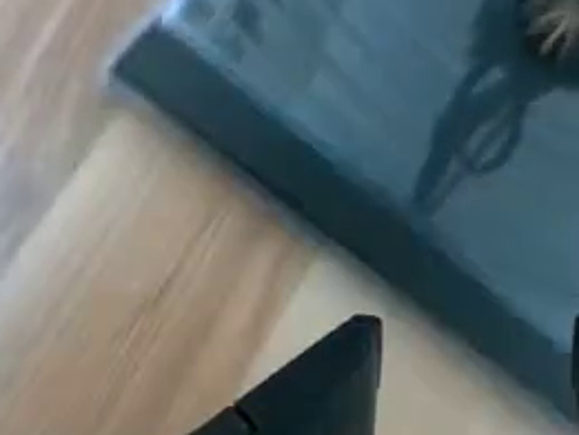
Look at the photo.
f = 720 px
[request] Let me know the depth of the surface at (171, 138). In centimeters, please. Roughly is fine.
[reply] About 14 centimetres
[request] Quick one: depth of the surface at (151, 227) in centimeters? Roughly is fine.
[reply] About 13 centimetres
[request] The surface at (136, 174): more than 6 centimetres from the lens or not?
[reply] Yes
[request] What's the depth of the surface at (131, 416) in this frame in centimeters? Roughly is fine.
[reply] About 13 centimetres
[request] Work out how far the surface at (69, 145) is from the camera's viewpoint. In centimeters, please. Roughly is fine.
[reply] About 13 centimetres
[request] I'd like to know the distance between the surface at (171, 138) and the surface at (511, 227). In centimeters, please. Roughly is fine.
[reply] About 7 centimetres
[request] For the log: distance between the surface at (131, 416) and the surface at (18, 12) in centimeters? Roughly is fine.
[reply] About 7 centimetres
